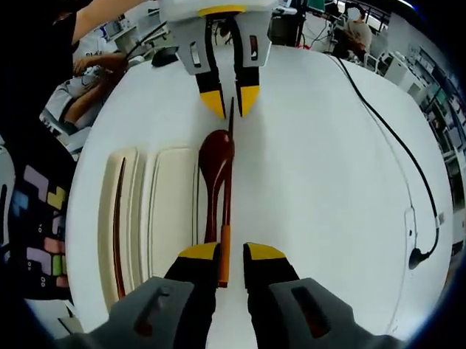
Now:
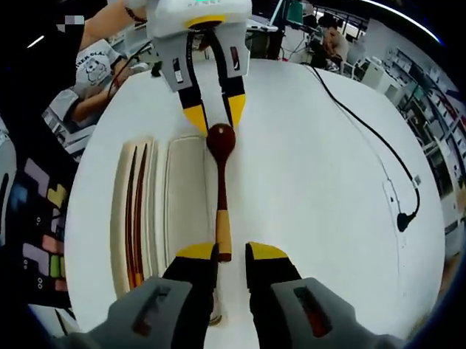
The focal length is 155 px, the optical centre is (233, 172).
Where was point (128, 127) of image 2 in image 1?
[121, 129]
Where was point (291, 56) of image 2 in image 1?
[312, 44]
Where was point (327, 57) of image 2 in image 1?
[349, 49]
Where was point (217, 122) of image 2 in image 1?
[216, 127]
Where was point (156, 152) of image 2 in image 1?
[143, 164]
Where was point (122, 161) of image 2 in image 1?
[109, 175]
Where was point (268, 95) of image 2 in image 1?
[283, 90]
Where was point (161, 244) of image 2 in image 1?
[146, 269]
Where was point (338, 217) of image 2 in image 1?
[347, 258]
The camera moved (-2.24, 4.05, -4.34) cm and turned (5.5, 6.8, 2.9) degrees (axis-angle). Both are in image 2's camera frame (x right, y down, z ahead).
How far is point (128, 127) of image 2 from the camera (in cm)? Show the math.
Same point in image 1: (121, 129)
Lens distortion: too large to triangulate
Estimated depth ≈ 23.0 cm
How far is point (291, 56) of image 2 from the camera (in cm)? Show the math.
Same point in image 1: (312, 44)
Lens distortion: too large to triangulate
Estimated depth ≈ 132.1 cm
